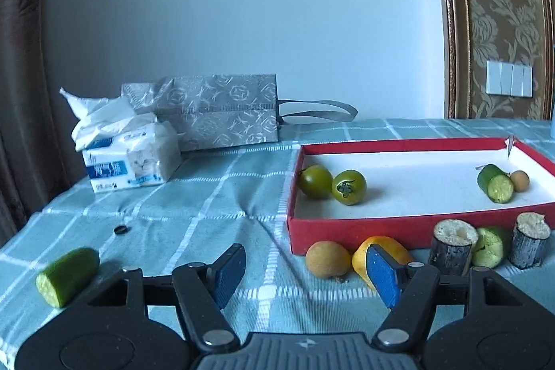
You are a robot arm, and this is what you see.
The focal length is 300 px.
Prompt: Compare the depth of the small brown fruit at column 328, row 258 and the red box; which is closer to the camera?
Response: Looks like the small brown fruit.

Prompt: the small brown fruit at column 328, row 258, width
I need it in cm.
Response: Best guess: 3.2 cm.

Prompt: Estimate the distance that separates the red box at column 421, row 183 and the small brown fruit at column 328, row 258. I need it in cm.
Response: That's roughly 18.2 cm.

